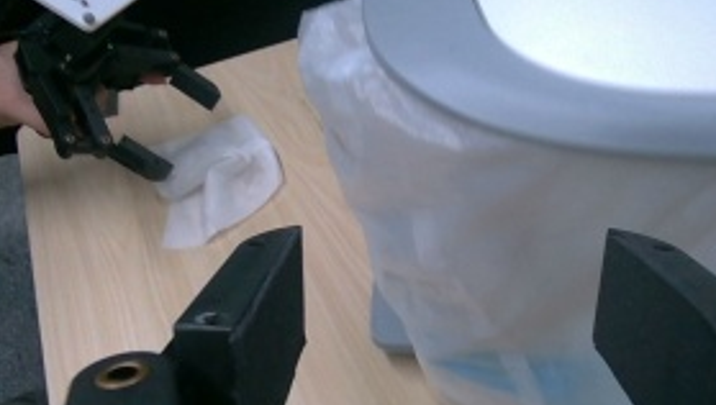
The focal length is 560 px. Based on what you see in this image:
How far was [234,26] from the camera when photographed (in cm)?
106.7

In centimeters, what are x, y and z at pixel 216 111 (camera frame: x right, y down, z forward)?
(-13.8, -9.0, 56.7)

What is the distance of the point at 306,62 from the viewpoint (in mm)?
207

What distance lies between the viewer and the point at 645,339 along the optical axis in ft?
0.277

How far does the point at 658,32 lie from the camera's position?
0.162m

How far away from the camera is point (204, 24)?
1.053 m

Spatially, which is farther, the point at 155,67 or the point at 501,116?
the point at 155,67

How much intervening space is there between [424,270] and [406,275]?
0.017 metres

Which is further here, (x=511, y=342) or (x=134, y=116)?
(x=134, y=116)

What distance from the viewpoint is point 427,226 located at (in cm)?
19.7

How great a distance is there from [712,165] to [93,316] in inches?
15.85

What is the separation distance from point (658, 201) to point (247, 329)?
0.130 m

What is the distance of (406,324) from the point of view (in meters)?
0.270

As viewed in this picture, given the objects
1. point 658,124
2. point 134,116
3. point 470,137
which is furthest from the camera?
point 134,116

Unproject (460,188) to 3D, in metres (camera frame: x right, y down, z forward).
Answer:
(0.032, -0.004, 0.173)

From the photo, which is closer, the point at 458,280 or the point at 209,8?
the point at 458,280

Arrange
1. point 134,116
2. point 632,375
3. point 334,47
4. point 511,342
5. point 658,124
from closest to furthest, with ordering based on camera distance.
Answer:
point 632,375 < point 658,124 < point 334,47 < point 511,342 < point 134,116

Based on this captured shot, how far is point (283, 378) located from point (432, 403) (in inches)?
11.02

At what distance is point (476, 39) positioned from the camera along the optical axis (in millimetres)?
166

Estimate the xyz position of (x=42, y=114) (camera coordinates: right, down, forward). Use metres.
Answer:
(-0.219, -0.061, 0.405)

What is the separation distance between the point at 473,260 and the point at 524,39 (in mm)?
76

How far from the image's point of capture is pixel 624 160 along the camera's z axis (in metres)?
0.146

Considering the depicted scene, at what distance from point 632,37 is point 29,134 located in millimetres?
567
